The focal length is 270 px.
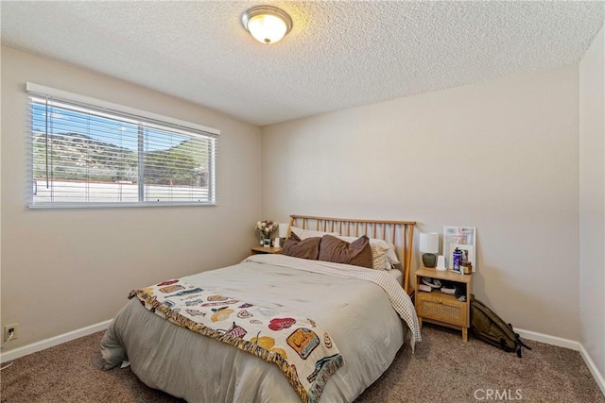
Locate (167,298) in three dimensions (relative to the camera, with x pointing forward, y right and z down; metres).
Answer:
(1.85, -0.93, 0.67)

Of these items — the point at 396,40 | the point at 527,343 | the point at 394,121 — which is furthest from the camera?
the point at 394,121

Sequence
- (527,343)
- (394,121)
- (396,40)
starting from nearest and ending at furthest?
1. (396,40)
2. (527,343)
3. (394,121)

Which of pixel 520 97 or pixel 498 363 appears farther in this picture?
pixel 520 97

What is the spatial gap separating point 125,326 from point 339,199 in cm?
256

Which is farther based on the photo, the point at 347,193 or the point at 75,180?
the point at 347,193

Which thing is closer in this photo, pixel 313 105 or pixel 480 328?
pixel 480 328

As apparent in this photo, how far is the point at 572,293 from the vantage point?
2.28 m

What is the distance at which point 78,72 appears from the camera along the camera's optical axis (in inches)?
95.5

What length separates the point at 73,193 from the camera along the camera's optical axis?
241 centimetres

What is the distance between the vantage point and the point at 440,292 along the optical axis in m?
2.62

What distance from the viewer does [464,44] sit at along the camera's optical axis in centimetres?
200

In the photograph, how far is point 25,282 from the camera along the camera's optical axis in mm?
2170

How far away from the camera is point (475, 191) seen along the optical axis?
2668 millimetres

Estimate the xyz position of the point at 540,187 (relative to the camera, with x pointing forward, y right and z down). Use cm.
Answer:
(238, 212, -13)

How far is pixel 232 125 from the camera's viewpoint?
12.6 ft

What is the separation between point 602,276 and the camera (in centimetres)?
183

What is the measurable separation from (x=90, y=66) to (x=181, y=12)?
1.34 meters

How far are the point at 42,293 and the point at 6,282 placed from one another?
0.25m

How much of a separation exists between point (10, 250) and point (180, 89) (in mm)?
2019

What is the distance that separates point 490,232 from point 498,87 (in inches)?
55.1

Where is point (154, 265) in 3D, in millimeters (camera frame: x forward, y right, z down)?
(2947, -1633, 710)

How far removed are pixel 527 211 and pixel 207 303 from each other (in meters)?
2.82
